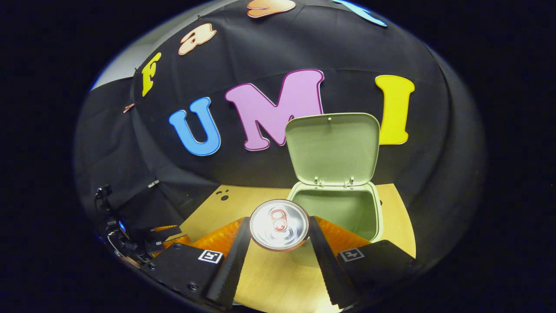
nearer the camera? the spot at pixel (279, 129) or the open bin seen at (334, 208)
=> In the depth comparison of the spot at pixel (279, 129) and the open bin seen at (334, 208), the closer one is the open bin seen at (334, 208).
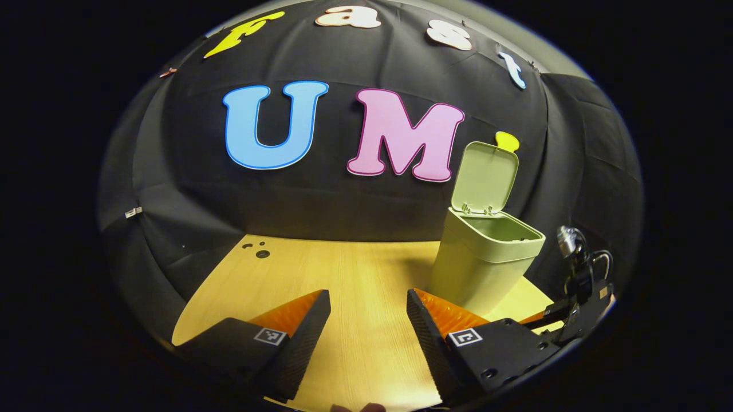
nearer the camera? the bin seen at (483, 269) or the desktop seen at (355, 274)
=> In the depth comparison of the bin seen at (483, 269) and the desktop seen at (355, 274), the closer one is the bin.
